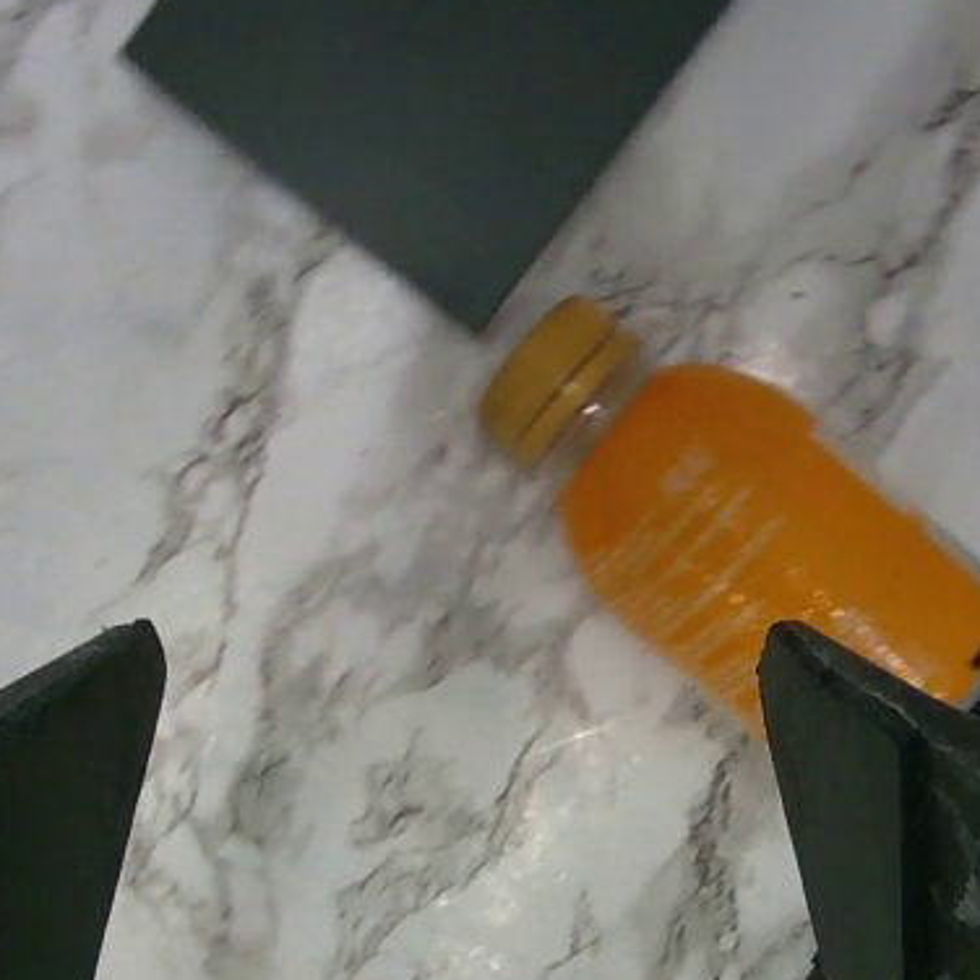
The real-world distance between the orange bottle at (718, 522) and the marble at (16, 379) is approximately 0.175 m.
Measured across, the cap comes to 0.019 m.
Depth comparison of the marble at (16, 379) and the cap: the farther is the marble.
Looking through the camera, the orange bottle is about 0.205 m away.
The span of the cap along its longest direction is 0.038 m.
